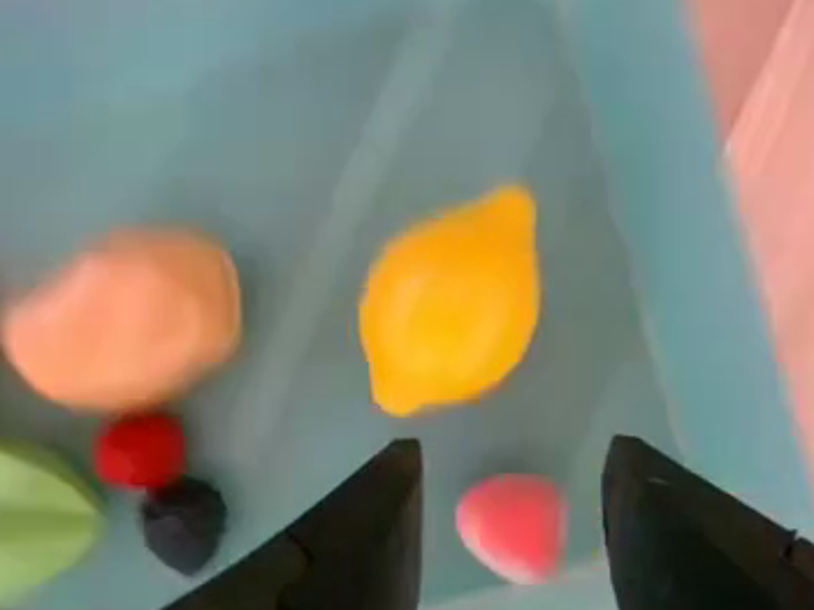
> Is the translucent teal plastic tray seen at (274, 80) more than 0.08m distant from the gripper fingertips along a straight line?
yes
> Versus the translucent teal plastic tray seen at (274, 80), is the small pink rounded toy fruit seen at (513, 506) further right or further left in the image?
right
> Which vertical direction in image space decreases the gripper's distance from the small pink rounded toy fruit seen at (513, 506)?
down
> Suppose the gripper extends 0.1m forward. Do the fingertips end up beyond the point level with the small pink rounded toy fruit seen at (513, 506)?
yes
